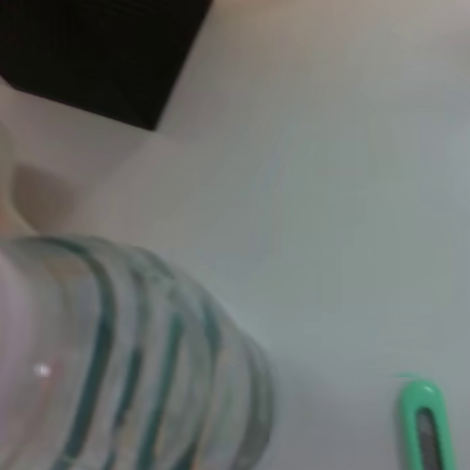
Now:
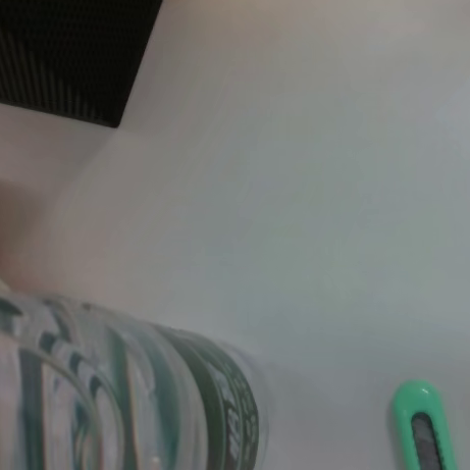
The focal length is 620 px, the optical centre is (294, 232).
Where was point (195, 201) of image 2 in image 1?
[223, 204]
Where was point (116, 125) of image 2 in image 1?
[154, 129]
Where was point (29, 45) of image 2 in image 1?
[99, 48]
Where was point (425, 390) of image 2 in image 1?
[429, 388]
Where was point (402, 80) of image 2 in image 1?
[418, 112]
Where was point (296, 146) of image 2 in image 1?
[319, 162]
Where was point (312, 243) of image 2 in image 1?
[329, 250]
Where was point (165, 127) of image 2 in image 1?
[199, 135]
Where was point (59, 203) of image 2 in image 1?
[95, 196]
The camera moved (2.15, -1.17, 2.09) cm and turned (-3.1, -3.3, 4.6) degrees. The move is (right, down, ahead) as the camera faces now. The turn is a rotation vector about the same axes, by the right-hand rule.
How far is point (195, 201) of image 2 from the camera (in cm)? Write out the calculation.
Match in image 1: (223, 204)
Lens distortion: small
Corrected for the turn = (223, 204) rotated by (3.1, 3.3, -4.6) degrees = (255, 175)
Disparity in x = 255 - 195 = 60 px
Pixels from centre = 255 - 294 = -39 px
Depth = (focal length * move right - pixels from centre * move ahead) / disparity = (620 * 2.15 - (-39) * 2.09) / 60 = (1333 - (-81.51)) / 60 = 1414.51 / 60 = 23.6 cm
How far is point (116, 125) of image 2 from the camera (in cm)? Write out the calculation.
Match in image 1: (154, 129)
Lens distortion: small
Corrected for the turn = (154, 129) rotated by (3.1, 3.3, -4.6) degrees = (181, 106)
Disparity in x = 181 - 116 = 65 px
Pixels from centre = 181 - 294 = -113 px
Depth = (focal length * move right - pixels from centre * move ahead) / disparity = (620 * 2.15 - (-113) * 2.09) / 65 = (1333 - (-236.17)) / 65 = 1569.17 / 65 = 24.1 cm
